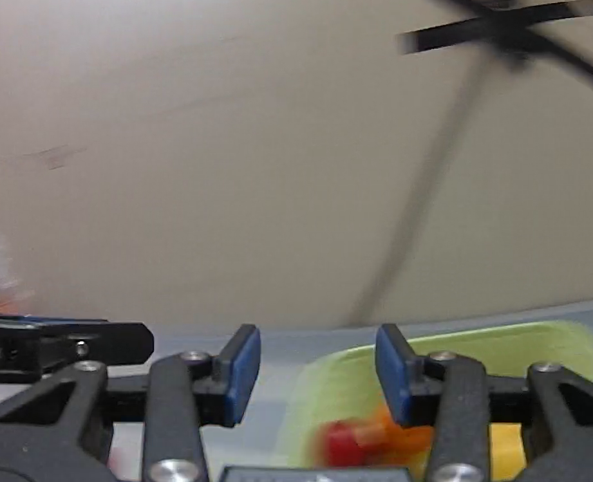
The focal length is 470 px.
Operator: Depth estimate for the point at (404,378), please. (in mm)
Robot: Approximately 97 mm.
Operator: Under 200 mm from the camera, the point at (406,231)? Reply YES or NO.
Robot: NO.
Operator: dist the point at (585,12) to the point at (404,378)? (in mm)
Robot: Approximately 372 mm.
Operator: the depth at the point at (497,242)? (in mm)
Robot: Approximately 399 mm.
